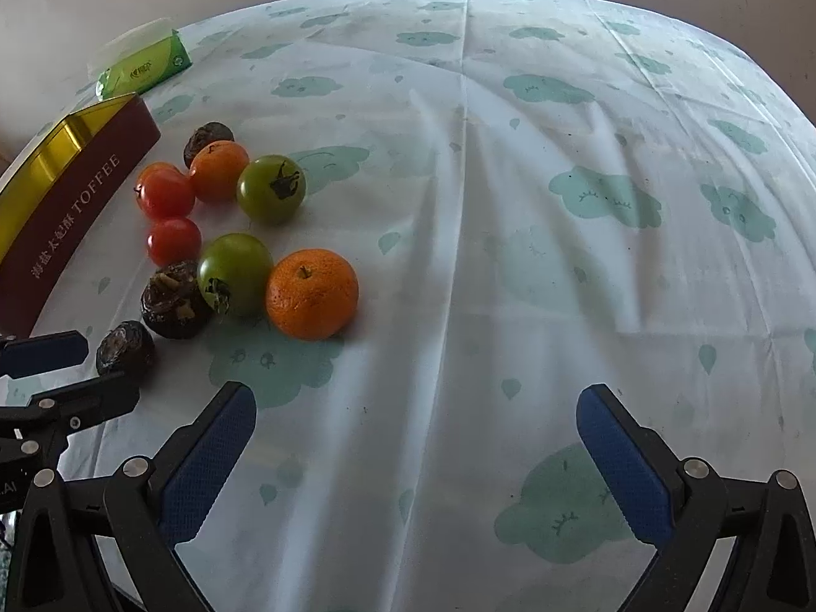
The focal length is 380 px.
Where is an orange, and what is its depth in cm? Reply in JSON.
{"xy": [311, 292], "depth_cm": 14.0}
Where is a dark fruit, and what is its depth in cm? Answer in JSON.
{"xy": [173, 308], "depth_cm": 14.9}
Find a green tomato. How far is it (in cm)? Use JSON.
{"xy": [273, 183], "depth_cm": 17.6}
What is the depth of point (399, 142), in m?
0.230
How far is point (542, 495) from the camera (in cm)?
11.3
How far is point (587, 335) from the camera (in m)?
0.146
